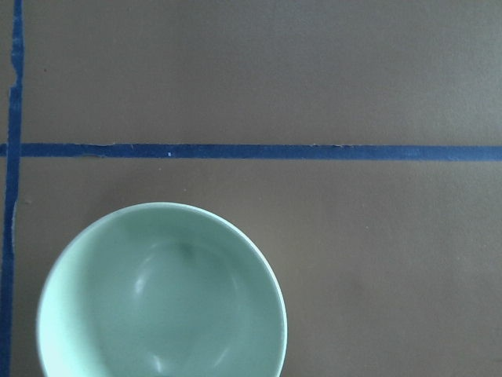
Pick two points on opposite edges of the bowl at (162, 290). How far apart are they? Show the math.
Real span ≈ 13.1 cm
Edge pixels: (43, 289), (279, 289)
Span in the image = 279 - 43 = 236 px
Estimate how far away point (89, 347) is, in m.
0.223
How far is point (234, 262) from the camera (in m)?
0.232
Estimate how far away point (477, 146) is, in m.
0.246
